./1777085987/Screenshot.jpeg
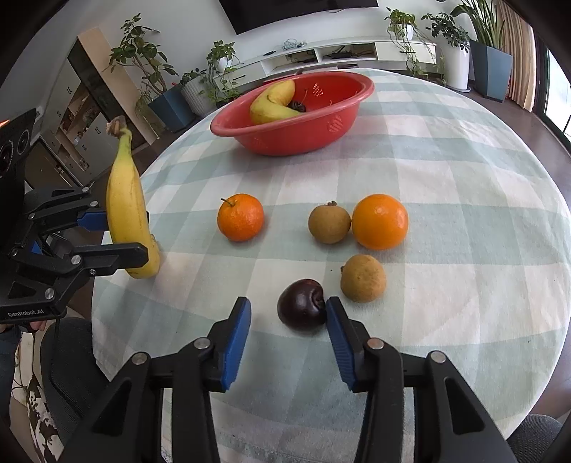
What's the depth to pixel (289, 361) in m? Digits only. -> 0.116
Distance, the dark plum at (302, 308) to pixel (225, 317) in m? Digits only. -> 0.066
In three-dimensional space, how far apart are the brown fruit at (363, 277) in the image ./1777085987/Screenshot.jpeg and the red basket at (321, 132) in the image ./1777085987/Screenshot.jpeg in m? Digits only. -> 0.145
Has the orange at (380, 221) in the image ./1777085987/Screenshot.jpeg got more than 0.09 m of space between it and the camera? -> Yep.
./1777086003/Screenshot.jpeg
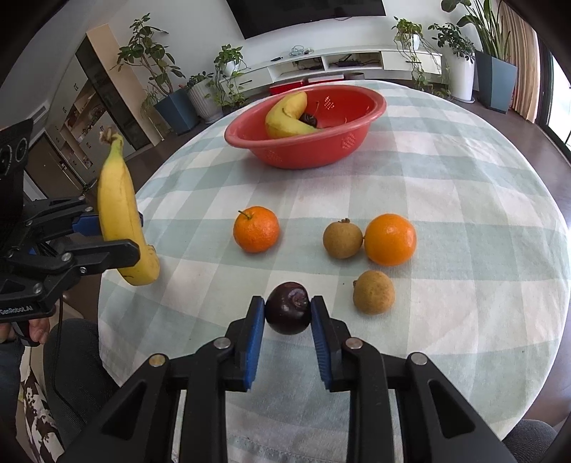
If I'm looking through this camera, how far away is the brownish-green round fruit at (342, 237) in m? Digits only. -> 0.145
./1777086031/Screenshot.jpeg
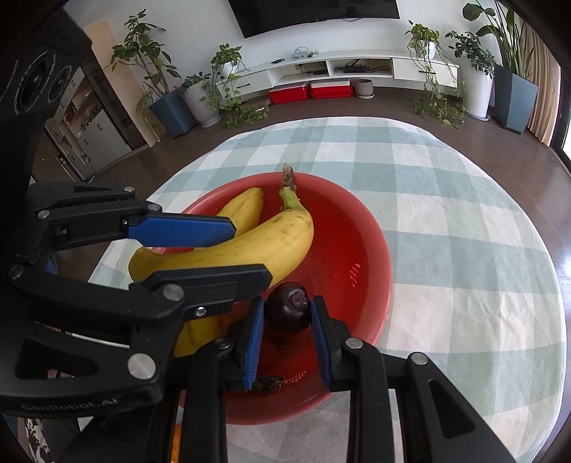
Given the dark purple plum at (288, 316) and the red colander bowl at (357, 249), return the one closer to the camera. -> dark purple plum
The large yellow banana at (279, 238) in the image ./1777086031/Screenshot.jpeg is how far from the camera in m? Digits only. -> 0.117
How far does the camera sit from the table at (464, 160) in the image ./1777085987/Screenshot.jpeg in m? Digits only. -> 0.149
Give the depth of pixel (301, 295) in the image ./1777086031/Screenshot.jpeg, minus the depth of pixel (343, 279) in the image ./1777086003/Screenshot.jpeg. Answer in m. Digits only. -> -0.035
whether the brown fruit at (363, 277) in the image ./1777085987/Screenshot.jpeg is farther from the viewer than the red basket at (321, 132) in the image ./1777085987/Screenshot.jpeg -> Nope.
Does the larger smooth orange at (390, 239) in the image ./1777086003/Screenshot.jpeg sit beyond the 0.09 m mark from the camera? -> Yep.
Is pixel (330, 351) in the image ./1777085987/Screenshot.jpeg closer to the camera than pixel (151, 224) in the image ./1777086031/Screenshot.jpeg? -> Nope.
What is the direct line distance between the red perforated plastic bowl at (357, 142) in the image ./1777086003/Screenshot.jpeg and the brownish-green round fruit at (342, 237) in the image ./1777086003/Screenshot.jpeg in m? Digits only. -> 0.125
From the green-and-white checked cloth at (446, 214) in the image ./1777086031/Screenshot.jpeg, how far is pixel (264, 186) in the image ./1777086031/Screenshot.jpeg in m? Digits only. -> 0.186
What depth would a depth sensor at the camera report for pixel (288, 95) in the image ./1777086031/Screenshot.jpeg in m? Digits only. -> 1.615
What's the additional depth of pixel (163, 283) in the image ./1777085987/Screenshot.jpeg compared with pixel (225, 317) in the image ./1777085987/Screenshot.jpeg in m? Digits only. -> 0.038
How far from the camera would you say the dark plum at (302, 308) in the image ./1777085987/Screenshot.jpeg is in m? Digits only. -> 0.110
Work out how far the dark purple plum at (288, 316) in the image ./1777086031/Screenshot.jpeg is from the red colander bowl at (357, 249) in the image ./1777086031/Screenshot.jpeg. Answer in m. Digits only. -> 0.063
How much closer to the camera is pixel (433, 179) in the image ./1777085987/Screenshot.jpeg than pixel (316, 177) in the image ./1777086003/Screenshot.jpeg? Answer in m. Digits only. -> 0.068
